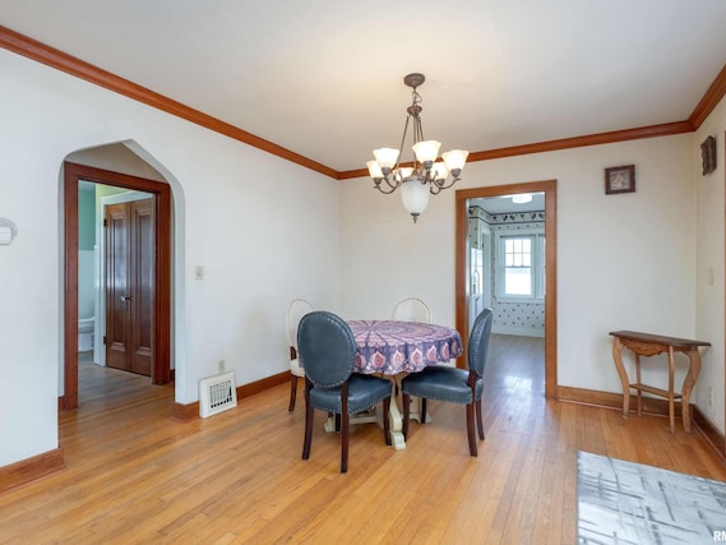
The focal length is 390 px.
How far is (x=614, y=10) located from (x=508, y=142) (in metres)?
1.95

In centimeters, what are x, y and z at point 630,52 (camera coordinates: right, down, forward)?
(156, -128, 237)

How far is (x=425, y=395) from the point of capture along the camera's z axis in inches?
107

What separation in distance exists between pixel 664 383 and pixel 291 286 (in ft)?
11.8

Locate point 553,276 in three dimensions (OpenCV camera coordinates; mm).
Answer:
(1855, 38, 3944)

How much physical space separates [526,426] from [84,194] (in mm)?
6229

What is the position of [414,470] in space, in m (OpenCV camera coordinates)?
(0.31, 1.22, 2.44)

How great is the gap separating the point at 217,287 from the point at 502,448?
257cm

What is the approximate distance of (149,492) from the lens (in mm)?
2128

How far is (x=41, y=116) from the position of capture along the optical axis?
2236mm

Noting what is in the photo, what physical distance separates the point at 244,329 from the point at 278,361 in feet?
2.15

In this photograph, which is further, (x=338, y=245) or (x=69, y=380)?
(x=338, y=245)

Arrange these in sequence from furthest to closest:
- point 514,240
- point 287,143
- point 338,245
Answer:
point 514,240 → point 338,245 → point 287,143

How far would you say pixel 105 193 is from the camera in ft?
15.7

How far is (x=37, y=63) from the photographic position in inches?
87.2

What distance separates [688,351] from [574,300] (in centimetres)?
97

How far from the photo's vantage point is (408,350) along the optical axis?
102 inches

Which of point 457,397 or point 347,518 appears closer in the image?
point 347,518

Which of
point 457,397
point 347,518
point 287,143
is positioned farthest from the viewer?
point 287,143

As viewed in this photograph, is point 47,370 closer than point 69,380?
Yes

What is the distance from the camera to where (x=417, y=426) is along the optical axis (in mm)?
3124

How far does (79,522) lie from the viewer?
185 cm

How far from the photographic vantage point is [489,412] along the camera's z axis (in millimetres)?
3476
